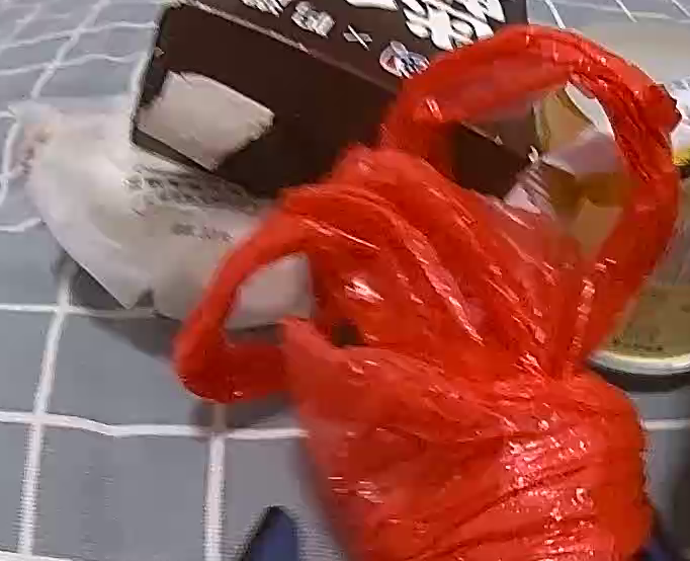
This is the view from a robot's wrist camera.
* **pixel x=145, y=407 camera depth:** 15.2 centimeters
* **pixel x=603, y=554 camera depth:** 8.2 centimeters
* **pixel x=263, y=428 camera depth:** 15.0 centimeters
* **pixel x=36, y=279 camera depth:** 17.7 centimeters
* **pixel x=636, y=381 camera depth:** 15.2 centimeters
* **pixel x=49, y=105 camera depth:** 24.0 centimeters
